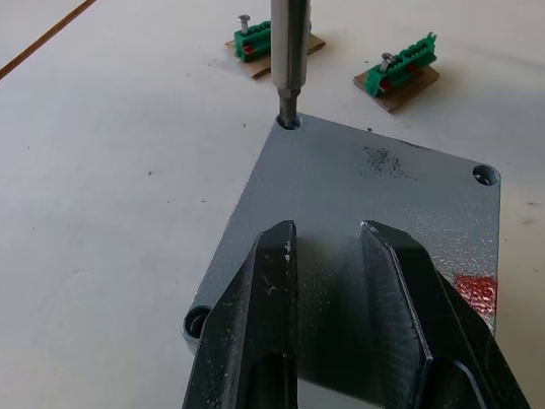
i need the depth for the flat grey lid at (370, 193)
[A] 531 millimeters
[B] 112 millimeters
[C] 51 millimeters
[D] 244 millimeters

B

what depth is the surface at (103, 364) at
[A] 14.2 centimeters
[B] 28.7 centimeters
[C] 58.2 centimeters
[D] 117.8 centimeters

A

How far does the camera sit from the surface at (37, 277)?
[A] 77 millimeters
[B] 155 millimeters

B

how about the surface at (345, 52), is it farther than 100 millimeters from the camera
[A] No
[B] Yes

B

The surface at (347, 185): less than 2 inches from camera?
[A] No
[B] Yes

A

